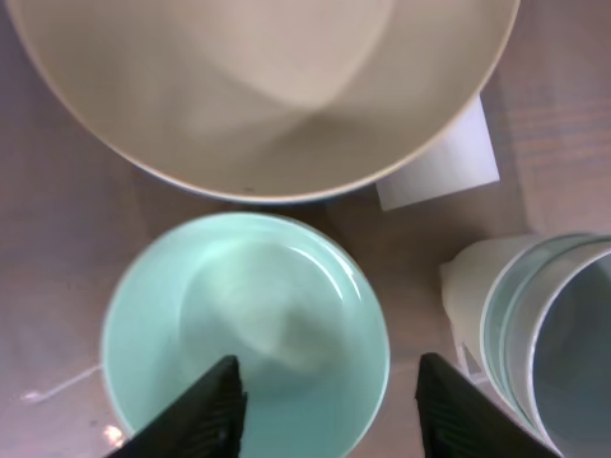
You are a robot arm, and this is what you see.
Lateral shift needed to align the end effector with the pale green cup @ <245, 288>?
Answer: Left: 5.2 cm.
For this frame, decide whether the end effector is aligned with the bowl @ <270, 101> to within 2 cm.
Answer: No.
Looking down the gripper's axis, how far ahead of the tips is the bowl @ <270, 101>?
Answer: ~14.7 cm.
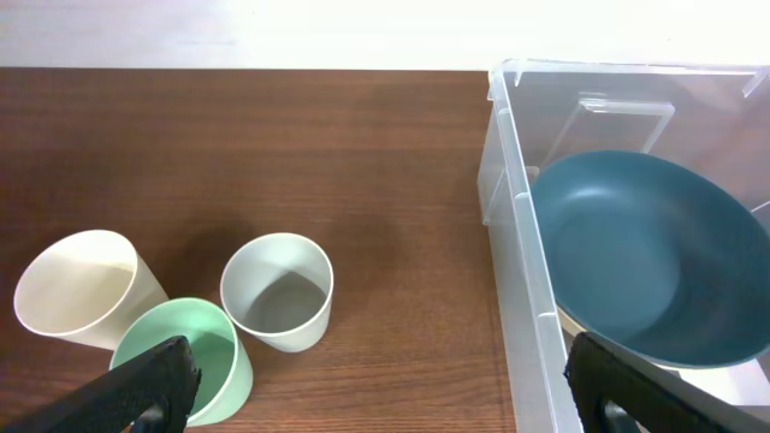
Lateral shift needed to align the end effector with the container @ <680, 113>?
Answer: Right: 28.1 cm.
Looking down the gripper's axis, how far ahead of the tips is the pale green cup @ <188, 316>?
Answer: ~14.4 cm.
